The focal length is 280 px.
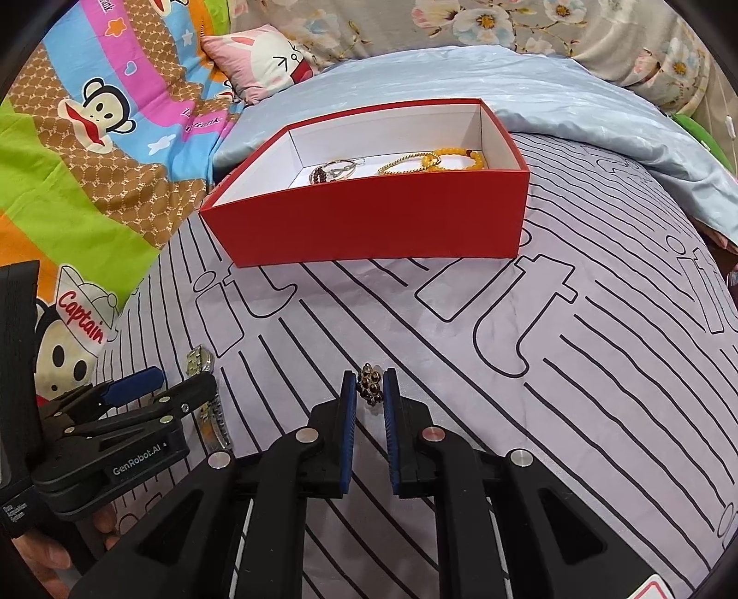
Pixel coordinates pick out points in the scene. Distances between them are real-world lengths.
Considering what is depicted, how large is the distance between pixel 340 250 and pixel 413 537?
179 mm

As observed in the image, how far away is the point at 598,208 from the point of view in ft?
0.595

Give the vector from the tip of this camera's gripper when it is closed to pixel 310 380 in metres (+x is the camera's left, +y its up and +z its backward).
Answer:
(0.035, -0.004, -0.028)

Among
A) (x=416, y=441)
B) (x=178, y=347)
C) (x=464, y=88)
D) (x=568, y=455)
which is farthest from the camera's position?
(x=464, y=88)

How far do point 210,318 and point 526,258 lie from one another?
240mm

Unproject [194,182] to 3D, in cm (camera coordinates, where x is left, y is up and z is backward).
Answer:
(30.6, 22.3, -39.2)

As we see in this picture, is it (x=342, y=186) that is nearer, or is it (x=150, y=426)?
(x=150, y=426)

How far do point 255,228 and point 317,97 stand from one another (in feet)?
1.575

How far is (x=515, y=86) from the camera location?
0.359m

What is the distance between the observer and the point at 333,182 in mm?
148

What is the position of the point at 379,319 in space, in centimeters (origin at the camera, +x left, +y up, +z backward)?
(-0.6, -0.5, -17.0)

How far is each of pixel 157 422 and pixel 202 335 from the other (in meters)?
0.113

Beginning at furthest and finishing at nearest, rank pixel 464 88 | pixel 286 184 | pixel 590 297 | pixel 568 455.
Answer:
pixel 464 88 > pixel 286 184 > pixel 590 297 > pixel 568 455

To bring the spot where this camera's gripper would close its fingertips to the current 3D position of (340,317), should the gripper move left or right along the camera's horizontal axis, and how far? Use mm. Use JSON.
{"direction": "left", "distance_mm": 20}

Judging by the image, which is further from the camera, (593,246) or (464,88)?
(464,88)

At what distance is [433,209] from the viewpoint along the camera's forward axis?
0.154m

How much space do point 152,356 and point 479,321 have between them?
259 millimetres

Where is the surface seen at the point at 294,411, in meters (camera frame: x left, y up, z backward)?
(0.042, -0.056, -0.148)

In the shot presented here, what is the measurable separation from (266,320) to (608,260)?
25.1 centimetres

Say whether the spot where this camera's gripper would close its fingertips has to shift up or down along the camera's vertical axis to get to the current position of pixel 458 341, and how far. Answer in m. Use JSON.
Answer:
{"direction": "up", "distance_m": 0.020}

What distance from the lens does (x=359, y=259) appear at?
20.1cm

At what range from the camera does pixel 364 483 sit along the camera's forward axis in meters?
0.118

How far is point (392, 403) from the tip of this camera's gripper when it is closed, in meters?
0.039

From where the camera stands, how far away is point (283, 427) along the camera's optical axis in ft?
0.471

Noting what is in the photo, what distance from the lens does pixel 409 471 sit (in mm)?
63

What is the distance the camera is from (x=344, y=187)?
150mm
